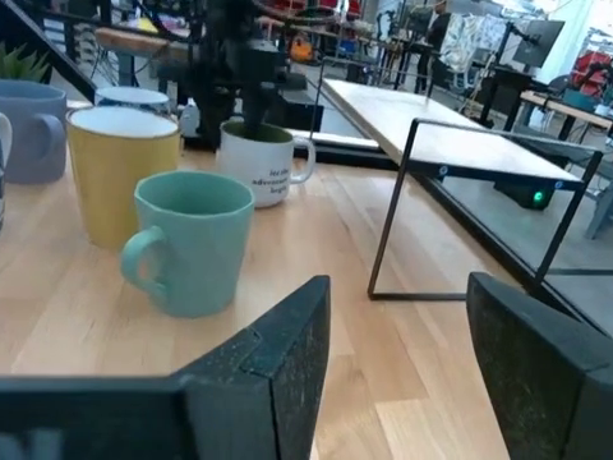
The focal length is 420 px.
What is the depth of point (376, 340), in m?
0.345
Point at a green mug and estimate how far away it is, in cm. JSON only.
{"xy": [196, 205], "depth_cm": 34.5}
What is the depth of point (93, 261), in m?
0.358
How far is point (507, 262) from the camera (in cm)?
51.3
